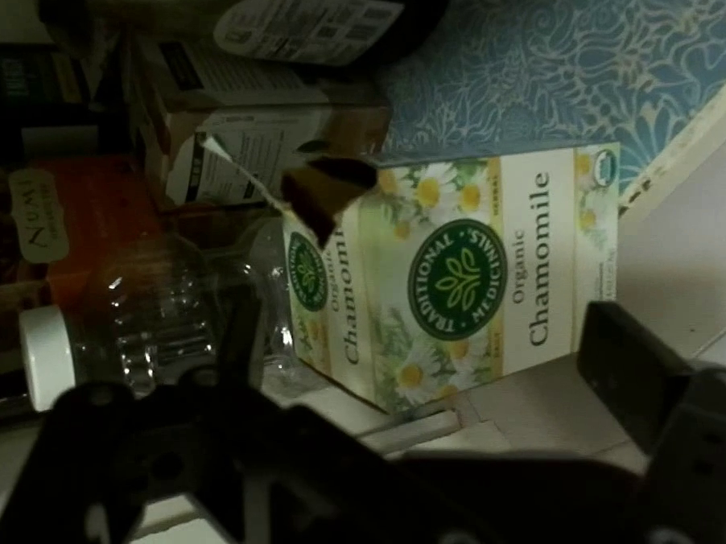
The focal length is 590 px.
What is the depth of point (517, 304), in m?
0.21
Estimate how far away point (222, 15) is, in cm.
26.0
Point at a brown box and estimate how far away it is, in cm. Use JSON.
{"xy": [262, 134], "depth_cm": 31.1}
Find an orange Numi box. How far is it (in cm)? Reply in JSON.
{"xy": [22, 239], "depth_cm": 30.0}
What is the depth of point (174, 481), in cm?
11.6
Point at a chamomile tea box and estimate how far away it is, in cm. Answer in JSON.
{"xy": [488, 263], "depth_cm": 19.7}
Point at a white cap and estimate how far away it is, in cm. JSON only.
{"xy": [49, 359], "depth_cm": 21.8}
